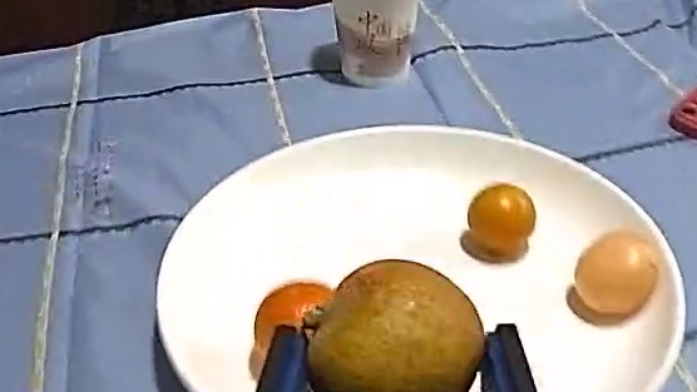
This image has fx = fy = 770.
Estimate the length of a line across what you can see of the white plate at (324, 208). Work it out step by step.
Real size ≈ 25.9 cm
Edge pixels: (163, 257), (681, 290)
Size in the image = sqrt((681 - 163)^2 + (290 - 257)^2) = 519 px
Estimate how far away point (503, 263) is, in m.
0.419
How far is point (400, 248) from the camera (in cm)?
42.9
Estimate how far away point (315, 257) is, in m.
0.419
